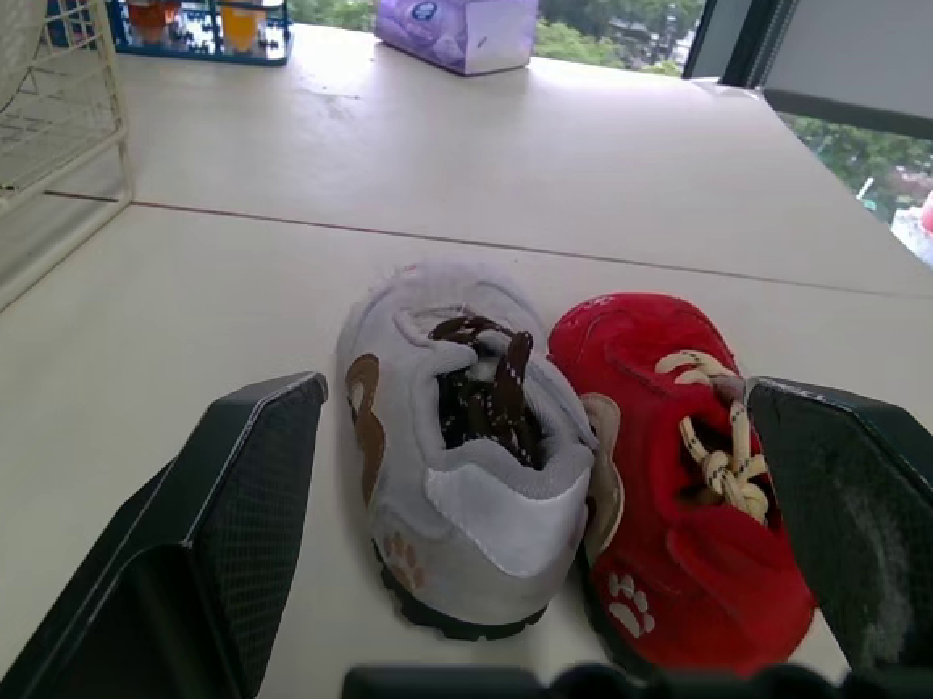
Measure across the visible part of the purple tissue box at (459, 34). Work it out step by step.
True size ≈ 13.8 cm
Edges: (375, 34), (533, 34)
Apparent size = 533 - 375 = 158 px
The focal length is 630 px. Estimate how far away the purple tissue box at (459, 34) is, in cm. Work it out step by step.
Distance = focal length · true size / apparent size = 630 · 13.8 / 158 = 55.0 cm
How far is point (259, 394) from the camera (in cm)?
8.4
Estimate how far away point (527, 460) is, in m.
0.154
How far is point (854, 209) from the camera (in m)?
0.432
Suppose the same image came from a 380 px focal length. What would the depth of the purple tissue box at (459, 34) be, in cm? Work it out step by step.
Distance = focal length · true size / apparent size = 380 · 13.8 / 158 = 33.2 cm
